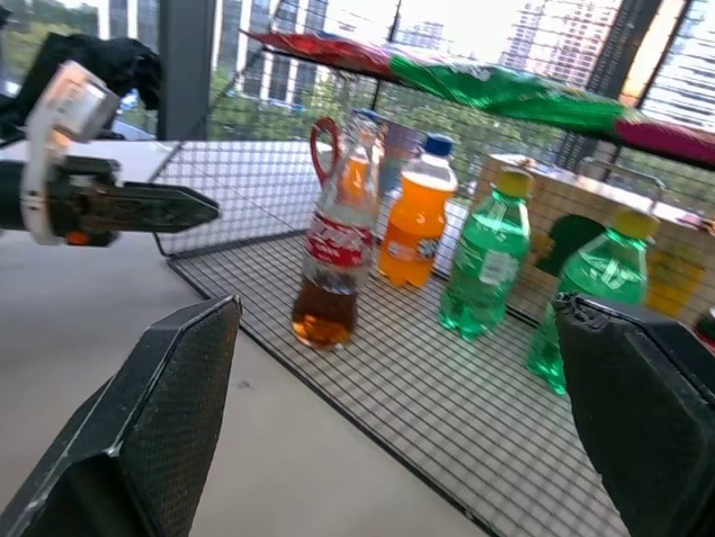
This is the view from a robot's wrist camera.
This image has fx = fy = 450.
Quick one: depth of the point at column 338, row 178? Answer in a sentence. It's roughly 323 millimeters from the lens.
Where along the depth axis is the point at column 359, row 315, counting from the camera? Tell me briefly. Estimated at 409 millimeters.
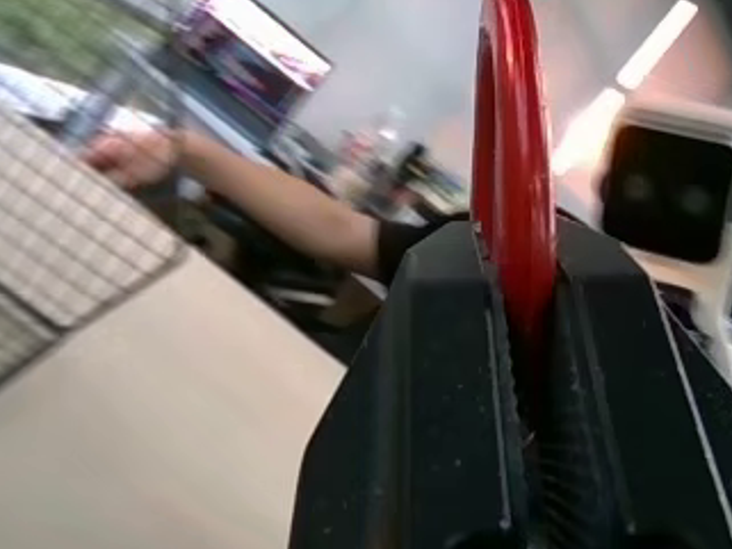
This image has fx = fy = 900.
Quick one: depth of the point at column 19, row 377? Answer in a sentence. It's roughly 403 millimeters from the lens.
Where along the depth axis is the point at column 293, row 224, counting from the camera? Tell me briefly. Estimated at 1103 millimeters.
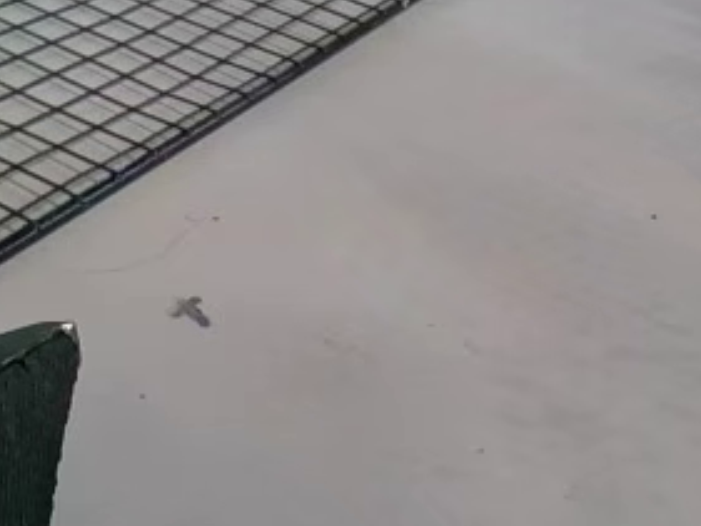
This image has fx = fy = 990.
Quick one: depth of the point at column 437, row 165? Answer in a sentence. It's roughly 237 millimeters from the lens.
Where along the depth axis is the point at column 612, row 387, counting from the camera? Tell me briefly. Estimated at 184 millimeters.
